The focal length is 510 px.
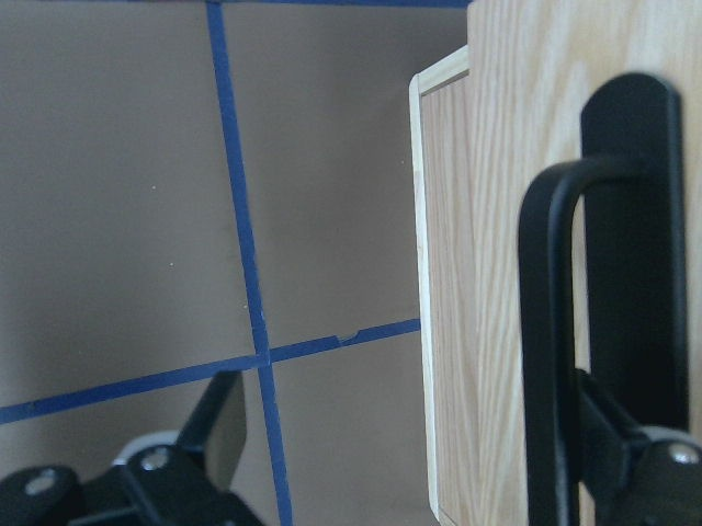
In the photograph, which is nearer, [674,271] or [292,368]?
[674,271]

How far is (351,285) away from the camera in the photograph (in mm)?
375

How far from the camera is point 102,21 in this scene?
0.996 feet

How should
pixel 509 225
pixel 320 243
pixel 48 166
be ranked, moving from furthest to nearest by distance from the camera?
pixel 320 243 > pixel 48 166 > pixel 509 225

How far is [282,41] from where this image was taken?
34.1cm

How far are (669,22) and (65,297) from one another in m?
0.326

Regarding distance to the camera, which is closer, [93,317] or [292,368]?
[93,317]

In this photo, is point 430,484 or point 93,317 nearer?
point 93,317

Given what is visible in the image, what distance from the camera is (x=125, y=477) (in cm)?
9.5

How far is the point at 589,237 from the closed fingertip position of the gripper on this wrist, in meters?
0.077

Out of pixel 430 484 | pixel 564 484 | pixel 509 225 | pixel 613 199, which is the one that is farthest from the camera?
pixel 430 484

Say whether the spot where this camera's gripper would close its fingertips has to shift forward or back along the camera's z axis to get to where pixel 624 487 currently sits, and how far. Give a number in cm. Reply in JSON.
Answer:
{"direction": "back", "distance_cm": 5.9}

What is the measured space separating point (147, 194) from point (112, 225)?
0.092ft

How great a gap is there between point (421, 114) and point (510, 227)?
177 mm

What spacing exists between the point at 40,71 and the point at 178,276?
0.142 meters

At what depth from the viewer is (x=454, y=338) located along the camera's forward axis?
35.0 cm

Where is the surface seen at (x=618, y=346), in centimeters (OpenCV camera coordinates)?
(7.9, 2.6, 15.6)

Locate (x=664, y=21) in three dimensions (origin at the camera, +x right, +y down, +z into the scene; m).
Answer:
(0.085, -0.067, 0.142)

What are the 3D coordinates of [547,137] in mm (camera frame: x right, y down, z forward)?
(68, -45, 186)

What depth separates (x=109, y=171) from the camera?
313 mm

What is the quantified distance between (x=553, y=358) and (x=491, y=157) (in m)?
0.114

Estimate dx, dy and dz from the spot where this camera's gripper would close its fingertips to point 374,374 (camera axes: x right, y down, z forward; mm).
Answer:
(-1, 47, 228)

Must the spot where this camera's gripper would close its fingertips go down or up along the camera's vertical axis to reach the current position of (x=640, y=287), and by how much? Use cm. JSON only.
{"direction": "up", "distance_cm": 3.1}

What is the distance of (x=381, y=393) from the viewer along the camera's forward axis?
391 millimetres

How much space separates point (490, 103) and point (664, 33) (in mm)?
77

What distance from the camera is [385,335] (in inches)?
15.27

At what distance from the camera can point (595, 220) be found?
0.160m
